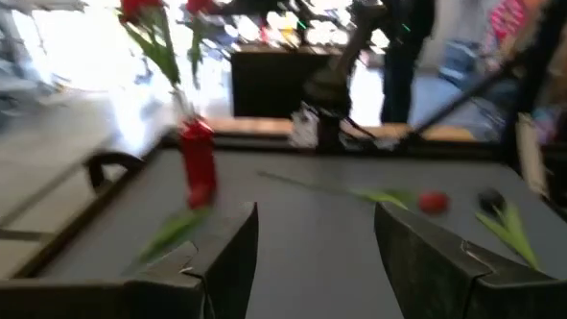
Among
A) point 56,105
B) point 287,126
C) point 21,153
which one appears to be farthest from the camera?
point 56,105

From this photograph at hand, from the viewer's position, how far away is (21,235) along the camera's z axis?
1.681 m

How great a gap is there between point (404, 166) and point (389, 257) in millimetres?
580

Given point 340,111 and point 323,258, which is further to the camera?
point 340,111

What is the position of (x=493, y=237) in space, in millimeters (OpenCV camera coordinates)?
(307, 114, 444)

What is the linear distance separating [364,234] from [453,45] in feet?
13.648

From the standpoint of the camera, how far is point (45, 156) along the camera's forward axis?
249.7cm

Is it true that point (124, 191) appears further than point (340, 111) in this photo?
No

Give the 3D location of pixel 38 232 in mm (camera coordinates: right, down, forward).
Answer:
(-1342, 398, 1701)

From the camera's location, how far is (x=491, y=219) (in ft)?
1.567

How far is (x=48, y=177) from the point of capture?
2214 mm

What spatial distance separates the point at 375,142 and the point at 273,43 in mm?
1390

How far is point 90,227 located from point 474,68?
3.724m

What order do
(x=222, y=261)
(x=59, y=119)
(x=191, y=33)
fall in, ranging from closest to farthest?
1. (x=222, y=261)
2. (x=191, y=33)
3. (x=59, y=119)

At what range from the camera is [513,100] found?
1.922ft

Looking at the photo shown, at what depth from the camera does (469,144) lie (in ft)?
2.254

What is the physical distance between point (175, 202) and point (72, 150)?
8.514ft

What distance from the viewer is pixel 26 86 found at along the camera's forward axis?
3541 millimetres

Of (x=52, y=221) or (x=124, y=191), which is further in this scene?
(x=52, y=221)

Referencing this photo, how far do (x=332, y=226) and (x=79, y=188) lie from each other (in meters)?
2.171

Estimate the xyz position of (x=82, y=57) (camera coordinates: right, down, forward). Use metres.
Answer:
(-2.585, -1.317, 4.015)

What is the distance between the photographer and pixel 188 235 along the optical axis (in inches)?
17.79

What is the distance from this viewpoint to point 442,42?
3861 mm
